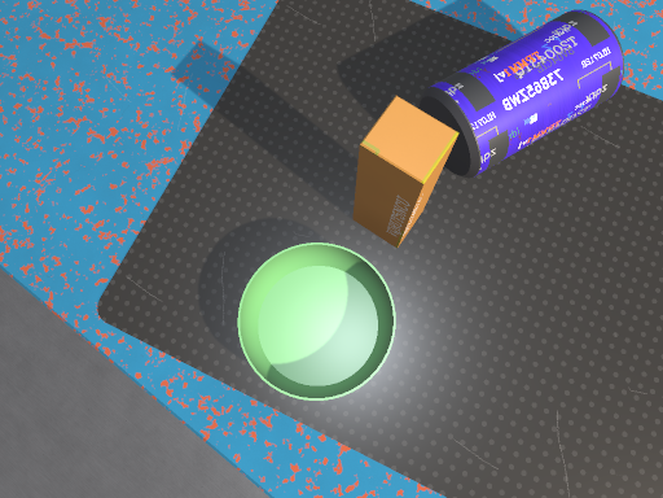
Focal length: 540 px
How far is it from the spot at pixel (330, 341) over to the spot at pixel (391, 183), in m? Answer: 0.12 m
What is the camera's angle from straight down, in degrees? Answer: 15°
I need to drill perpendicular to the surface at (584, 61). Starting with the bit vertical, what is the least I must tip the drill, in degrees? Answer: 22°
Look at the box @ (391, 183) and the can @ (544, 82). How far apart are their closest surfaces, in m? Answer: 0.03 m
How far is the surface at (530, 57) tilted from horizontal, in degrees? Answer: 13°
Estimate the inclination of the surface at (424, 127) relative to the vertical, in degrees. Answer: 90°
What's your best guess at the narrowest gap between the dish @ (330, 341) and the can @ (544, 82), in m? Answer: 0.09 m
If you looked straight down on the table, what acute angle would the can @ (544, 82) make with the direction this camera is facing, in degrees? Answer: 61°
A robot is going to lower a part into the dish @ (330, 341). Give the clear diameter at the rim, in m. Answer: 0.09 m
